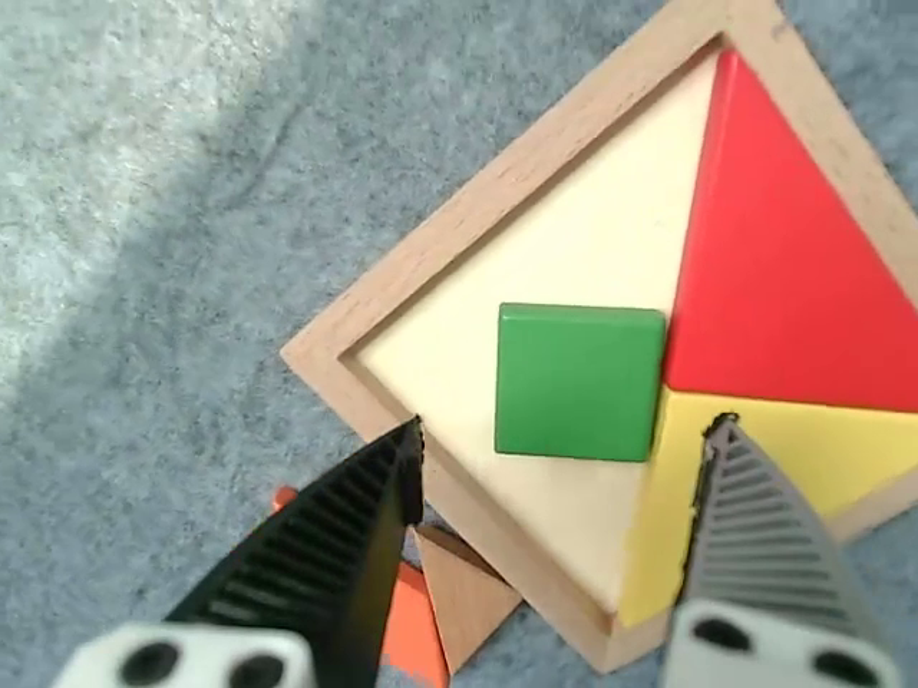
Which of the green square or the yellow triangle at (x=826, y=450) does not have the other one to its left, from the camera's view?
the green square

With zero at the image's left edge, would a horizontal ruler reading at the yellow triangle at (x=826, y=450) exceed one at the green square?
yes

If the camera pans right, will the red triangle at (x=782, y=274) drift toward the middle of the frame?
yes

